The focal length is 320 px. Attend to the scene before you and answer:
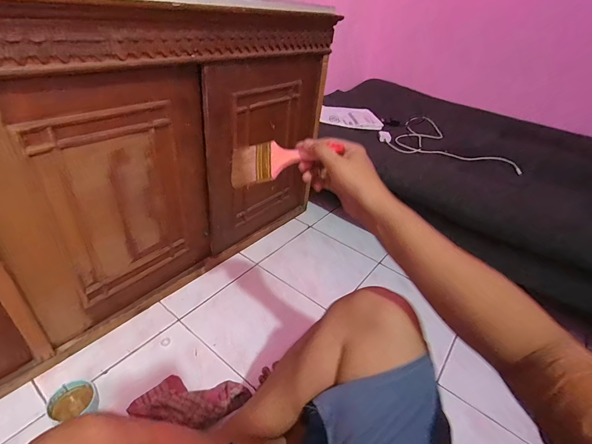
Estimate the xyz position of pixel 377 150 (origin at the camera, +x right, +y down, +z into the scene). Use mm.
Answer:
(340, -296, 1320)

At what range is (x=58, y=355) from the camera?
2.398 feet

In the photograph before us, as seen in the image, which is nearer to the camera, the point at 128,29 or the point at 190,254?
the point at 128,29

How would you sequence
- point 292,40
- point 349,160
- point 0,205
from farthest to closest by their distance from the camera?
point 292,40 > point 0,205 > point 349,160

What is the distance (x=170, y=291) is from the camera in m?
0.93

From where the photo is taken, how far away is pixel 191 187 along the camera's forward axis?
32.61 inches

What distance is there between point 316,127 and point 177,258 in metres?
0.68

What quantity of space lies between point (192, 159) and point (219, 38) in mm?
282

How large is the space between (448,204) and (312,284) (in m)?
0.50

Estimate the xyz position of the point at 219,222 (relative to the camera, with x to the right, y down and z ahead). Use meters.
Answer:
(-0.235, 0.002, 0.981)

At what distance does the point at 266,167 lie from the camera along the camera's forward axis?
0.48 m

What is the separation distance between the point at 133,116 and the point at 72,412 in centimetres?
59.2

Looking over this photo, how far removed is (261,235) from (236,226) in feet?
0.47

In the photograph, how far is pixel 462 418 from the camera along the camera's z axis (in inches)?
28.23

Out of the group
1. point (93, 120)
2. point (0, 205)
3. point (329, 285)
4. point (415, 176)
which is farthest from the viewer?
point (415, 176)

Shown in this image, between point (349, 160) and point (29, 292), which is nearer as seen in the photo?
point (349, 160)

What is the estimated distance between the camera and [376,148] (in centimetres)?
131.8

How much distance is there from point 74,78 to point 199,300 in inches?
23.76

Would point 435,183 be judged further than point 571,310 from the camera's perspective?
Yes

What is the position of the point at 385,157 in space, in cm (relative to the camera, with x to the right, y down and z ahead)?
(36.8, -26.6, 131.5)

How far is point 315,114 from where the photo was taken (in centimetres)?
115.2

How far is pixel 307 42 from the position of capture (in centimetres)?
93.0

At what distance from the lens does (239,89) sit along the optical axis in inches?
31.76
